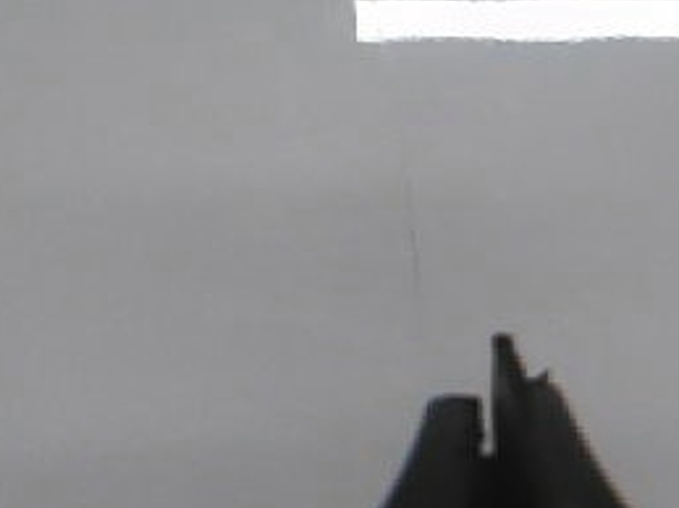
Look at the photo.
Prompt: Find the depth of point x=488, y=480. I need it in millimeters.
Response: 97 mm

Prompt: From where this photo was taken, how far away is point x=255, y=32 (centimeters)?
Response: 31.4 cm

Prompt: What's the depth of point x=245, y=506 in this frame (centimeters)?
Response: 33.0 cm

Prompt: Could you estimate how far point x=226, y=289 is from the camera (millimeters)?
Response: 323 mm

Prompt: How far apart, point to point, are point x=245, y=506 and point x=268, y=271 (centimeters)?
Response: 5.9 cm

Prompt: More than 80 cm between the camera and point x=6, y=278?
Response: no

